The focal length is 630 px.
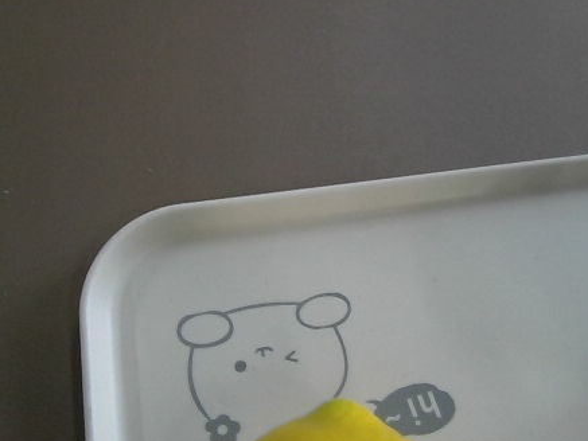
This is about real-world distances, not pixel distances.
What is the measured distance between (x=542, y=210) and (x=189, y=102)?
145mm

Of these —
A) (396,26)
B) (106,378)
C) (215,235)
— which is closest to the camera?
(106,378)

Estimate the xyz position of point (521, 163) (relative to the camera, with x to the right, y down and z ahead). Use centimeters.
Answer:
(8.8, -2.2, 24.1)

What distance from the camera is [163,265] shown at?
22.1cm

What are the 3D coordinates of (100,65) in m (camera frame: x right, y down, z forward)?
(-0.077, -0.062, 0.249)

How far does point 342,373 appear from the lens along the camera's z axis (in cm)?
21.4

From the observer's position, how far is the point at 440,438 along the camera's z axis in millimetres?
209

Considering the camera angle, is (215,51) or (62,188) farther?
(215,51)

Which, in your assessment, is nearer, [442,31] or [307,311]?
[307,311]

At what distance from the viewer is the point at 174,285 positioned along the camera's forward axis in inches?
8.63

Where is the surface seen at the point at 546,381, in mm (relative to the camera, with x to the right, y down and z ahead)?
(89, 56, 219)

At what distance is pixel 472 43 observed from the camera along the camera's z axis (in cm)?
27.1

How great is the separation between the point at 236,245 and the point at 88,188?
2.30 inches

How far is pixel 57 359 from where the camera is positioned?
209mm

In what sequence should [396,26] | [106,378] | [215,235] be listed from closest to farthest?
[106,378] → [215,235] → [396,26]

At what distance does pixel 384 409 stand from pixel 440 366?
0.03 m

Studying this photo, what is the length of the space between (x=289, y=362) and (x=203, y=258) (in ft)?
0.15

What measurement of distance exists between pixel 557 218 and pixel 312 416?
0.14 m

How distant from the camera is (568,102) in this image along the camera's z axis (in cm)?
26.4

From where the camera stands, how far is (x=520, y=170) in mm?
240

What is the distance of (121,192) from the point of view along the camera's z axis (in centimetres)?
23.1

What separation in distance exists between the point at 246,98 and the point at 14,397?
0.14 meters
